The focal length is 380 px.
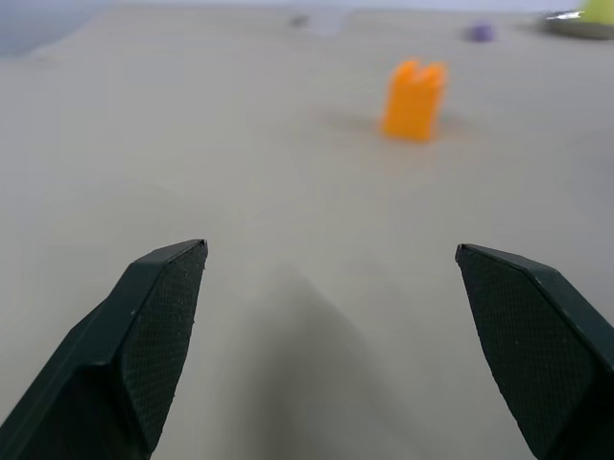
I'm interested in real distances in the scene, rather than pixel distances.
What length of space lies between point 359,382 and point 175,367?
0.177ft

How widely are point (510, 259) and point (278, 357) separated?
0.069 m

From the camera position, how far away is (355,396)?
0.105 metres

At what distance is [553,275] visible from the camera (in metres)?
0.074

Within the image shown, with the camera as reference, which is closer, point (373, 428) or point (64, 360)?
point (64, 360)

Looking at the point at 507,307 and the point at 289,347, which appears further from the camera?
the point at 289,347

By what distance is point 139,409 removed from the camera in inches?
2.45

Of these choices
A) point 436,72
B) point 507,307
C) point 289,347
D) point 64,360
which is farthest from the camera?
point 436,72

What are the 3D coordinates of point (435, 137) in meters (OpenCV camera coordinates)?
(0.082, -0.060, 0.242)

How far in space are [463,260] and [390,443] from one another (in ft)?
0.166

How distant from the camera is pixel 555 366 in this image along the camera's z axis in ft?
0.214

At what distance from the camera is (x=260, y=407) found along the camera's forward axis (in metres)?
0.101

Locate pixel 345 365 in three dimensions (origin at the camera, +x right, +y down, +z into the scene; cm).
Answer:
(1.2, 4.0, 11.3)

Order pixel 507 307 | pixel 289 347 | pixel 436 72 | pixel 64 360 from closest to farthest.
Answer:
pixel 64 360 → pixel 507 307 → pixel 289 347 → pixel 436 72

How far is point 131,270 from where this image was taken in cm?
7.3

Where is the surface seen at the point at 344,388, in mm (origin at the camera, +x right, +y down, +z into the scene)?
(11, 45, 107)

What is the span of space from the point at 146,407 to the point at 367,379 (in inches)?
2.54

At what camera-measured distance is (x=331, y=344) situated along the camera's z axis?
0.390 ft

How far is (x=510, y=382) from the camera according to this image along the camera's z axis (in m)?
0.076

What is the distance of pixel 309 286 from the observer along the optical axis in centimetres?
13.7

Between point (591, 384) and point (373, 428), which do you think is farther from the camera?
point (373, 428)

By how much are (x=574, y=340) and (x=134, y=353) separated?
73mm
